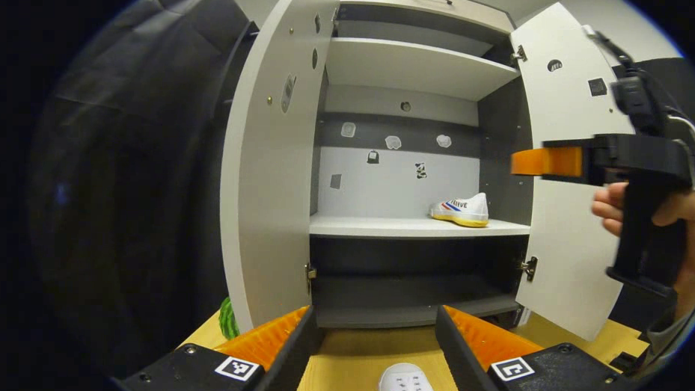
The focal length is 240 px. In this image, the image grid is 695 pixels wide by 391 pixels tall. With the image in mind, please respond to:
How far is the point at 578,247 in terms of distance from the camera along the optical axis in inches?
10.00

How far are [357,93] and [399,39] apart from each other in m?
0.25

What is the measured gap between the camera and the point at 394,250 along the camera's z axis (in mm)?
639

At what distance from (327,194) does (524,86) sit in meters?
0.65

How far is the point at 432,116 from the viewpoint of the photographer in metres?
0.69

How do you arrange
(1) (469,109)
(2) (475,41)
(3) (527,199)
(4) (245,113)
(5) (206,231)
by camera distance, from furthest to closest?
(5) (206,231) > (1) (469,109) > (2) (475,41) > (3) (527,199) > (4) (245,113)

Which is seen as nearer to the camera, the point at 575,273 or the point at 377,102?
the point at 575,273

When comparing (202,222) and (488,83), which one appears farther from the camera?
(202,222)

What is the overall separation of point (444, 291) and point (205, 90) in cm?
105.8

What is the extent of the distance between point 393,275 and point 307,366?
0.36 meters

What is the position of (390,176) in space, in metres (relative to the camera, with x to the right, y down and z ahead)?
(0.126, -0.066, 0.699)

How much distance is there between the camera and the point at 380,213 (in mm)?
705

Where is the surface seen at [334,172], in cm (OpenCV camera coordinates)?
(-3.8, -7.7, 69.6)

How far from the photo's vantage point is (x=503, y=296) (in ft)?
1.37

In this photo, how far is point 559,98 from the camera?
0.963 feet

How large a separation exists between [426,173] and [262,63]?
2.075 ft

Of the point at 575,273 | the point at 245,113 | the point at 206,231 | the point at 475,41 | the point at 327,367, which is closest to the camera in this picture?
the point at 245,113

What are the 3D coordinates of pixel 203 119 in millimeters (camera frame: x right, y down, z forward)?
(-545, -323, 730)

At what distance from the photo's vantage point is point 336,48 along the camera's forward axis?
47.7 cm

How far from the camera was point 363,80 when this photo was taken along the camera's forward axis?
65.4cm

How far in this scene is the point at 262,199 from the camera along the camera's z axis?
188 mm

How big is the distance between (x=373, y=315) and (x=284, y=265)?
0.832 ft
